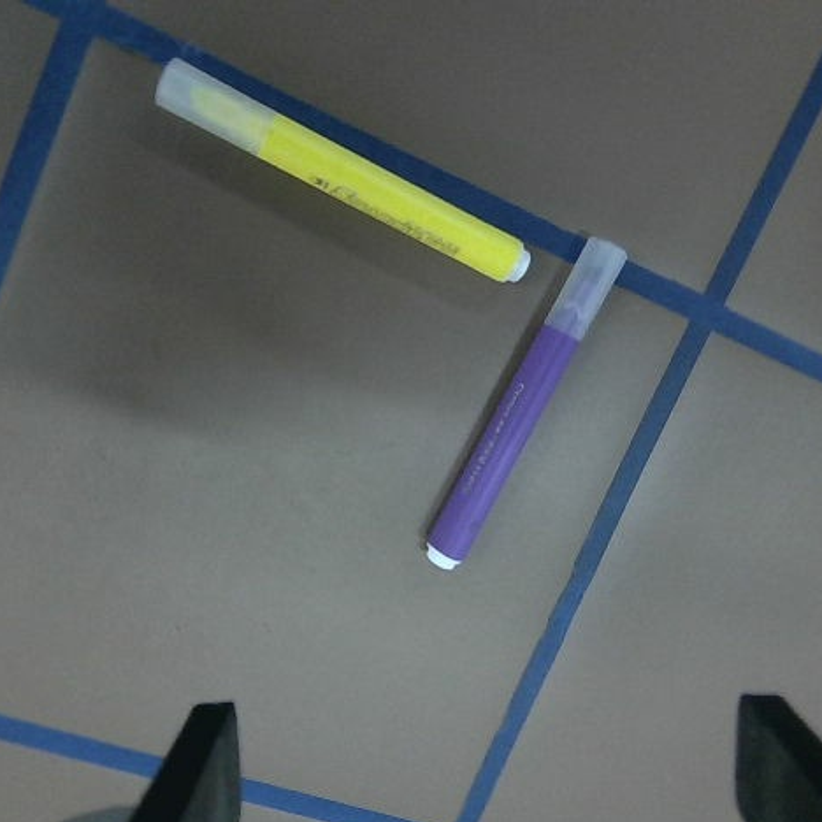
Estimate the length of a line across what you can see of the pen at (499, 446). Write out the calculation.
Real size ≈ 12.5 cm
Edge pixels: (435, 565), (609, 243)
Size in pixels = sqrt((609 - 435)^2 + (565 - 243)^2) = 366 px
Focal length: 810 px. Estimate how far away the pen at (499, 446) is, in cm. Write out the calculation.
Depth = focal length * real size / size in pixels = 810 * 12.5 / 366 = 27.7 cm
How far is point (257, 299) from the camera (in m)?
0.261
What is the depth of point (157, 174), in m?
0.248
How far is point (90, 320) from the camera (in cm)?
25.4
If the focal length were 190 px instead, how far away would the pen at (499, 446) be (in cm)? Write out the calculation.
Depth = focal length * real size / size in pixels = 190 * 12.5 / 366 = 6.5 cm
